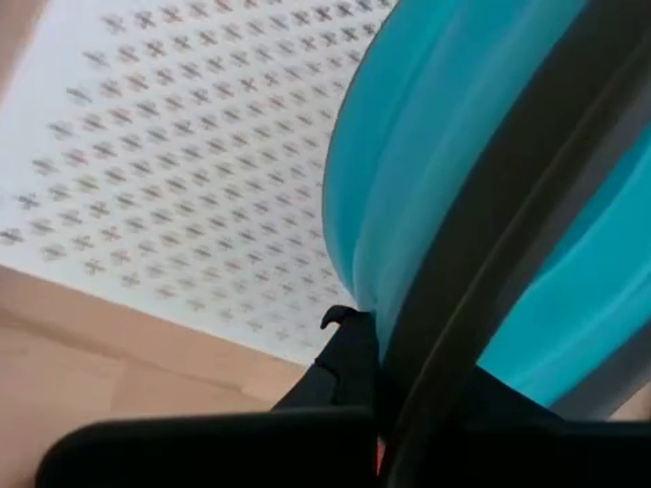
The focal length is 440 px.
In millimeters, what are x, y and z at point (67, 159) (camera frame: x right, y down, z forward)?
(-173, -57, 299)

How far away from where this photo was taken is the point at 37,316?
0.312 metres

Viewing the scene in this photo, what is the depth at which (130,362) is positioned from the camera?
0.342 m

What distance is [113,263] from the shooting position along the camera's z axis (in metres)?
0.323

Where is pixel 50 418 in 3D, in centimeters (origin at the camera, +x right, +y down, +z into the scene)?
(-20.3, 12.9, 32.8)

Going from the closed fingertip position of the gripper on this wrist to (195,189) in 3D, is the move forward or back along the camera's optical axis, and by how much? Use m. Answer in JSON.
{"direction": "forward", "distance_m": 0.226}

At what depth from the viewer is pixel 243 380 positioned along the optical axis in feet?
1.251

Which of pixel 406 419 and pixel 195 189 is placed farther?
pixel 195 189

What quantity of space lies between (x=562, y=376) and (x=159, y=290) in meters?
0.279

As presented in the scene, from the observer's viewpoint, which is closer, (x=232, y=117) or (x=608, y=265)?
(x=608, y=265)

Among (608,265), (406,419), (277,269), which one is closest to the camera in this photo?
(406,419)

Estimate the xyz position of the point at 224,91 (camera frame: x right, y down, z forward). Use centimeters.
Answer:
(-7.5, -11.3, 32.9)

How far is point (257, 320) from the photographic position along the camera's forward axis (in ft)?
1.230

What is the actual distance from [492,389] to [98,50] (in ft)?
1.062

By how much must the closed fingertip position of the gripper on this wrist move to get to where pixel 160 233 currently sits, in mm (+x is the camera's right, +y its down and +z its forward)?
(-137, -28, 223)

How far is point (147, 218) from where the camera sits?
12.84 inches

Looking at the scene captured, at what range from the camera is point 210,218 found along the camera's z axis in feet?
1.127

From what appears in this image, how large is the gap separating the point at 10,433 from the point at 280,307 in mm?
214

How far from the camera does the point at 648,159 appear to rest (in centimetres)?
15.5

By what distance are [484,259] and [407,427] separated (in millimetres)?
28

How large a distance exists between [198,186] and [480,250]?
30.2 cm

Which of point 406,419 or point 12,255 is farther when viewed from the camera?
point 12,255

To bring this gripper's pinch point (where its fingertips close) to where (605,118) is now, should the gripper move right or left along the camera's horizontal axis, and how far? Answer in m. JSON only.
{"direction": "right", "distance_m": 0.019}

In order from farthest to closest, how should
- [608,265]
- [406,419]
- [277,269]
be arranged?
[277,269]
[608,265]
[406,419]

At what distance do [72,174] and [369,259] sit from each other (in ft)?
0.910

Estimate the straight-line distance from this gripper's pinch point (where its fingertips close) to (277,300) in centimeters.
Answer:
27.6

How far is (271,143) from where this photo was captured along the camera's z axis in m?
0.350
